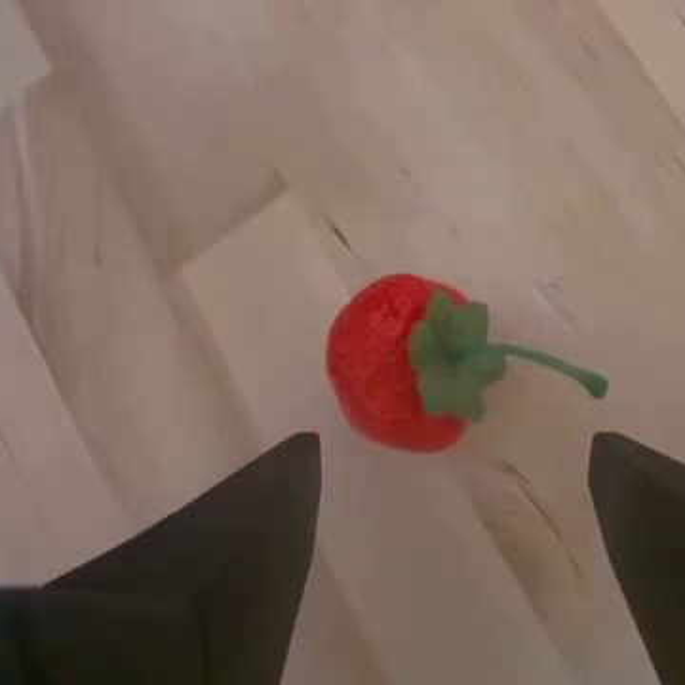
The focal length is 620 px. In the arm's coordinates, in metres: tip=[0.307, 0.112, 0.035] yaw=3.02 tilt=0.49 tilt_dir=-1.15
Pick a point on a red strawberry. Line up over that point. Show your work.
Red strawberry: at (410, 360)
Going straight down, the gripper lands at: (496, 431)
Gap right in the image ≈ -0.013 m
Gap up in the image ≈ 0.017 m
Image right, in the arm's axes = (cos(yaw), sin(yaw)) = (cos(3.02), sin(3.02)) = (-0.993, 0.121)
Image up, in the arm's axes = (-sin(yaw), cos(yaw)) = (-0.121, -0.993)
Move = gap right · image right + gap up · image up = -0.013 · (-0.993, 0.121) + 0.017 · (-0.121, -0.993) = (0.011, -0.018) m
New position = tip + move = (0.307, 0.112) + (0.011, -0.018) = (0.318, 0.094) m
Distance to move = √(0.011² + (-0.018)²) = 0.021 m
Lined up before moving (within 0.02 m)? 0.021 ≥ 0.02, so no
